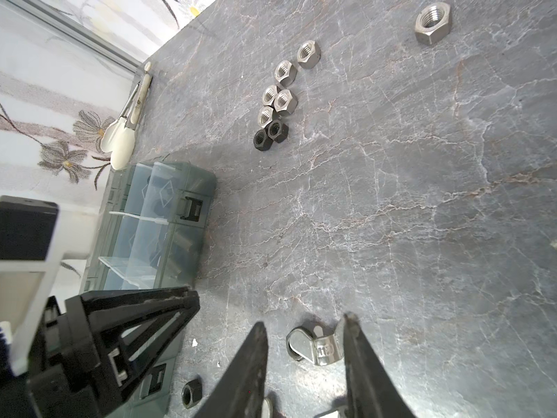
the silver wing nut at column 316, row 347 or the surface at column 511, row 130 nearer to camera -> The surface at column 511, row 130.
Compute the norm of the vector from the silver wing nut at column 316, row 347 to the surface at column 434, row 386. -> 77mm.
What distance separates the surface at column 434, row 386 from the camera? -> 139mm.
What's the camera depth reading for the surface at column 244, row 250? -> 274mm.
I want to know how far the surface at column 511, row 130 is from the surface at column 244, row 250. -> 249mm.
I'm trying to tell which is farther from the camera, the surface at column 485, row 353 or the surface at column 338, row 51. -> The surface at column 338, row 51.
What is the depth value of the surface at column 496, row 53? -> 143mm.
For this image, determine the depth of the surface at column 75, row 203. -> 671mm.
